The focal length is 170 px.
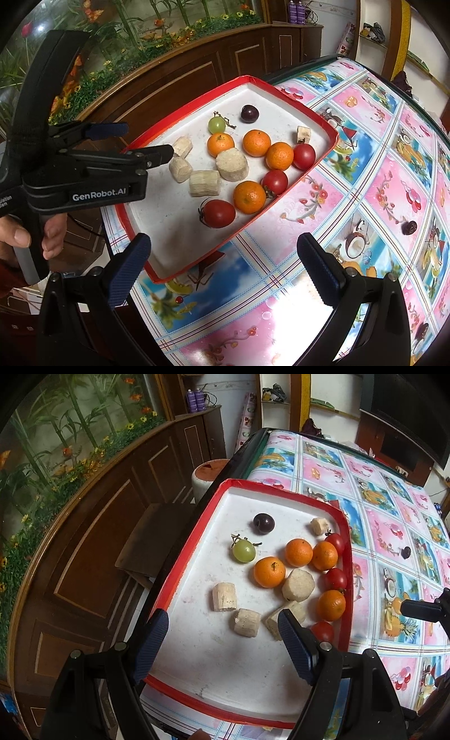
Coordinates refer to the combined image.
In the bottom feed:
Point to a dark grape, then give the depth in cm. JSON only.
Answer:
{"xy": [263, 523], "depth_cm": 21.2}

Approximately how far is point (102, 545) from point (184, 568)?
2.357 ft

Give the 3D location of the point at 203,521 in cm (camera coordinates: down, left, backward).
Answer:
(-5.5, 2.6, -21.7)

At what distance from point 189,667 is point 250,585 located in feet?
0.366

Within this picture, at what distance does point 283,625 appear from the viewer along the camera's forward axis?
0.328 ft

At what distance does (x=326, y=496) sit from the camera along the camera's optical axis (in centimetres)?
27.3

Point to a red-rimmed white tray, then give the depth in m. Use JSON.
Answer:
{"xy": [194, 548], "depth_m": 0.209}

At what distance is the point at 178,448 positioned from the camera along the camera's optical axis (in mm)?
1014

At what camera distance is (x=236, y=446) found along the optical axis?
128.3 cm

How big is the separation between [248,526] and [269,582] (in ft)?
0.317

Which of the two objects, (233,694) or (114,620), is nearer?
(233,694)

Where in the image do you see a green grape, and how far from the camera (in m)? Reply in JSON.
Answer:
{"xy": [243, 550], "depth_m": 0.194}

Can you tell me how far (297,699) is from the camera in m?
0.127

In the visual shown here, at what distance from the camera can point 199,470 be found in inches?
29.65

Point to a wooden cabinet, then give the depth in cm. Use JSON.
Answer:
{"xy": [92, 543], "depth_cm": 61.3}

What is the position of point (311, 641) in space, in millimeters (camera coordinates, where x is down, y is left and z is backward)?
(39, -45, -74)

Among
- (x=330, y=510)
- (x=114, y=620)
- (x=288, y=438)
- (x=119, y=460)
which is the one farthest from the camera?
(x=114, y=620)

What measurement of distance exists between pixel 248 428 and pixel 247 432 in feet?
0.127

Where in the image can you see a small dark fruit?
[406,552]

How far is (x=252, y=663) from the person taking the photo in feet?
0.502

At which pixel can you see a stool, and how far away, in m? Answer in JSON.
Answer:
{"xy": [209, 472], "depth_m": 0.733}

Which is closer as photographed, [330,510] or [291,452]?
[330,510]

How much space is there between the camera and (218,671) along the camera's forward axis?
15.1 cm
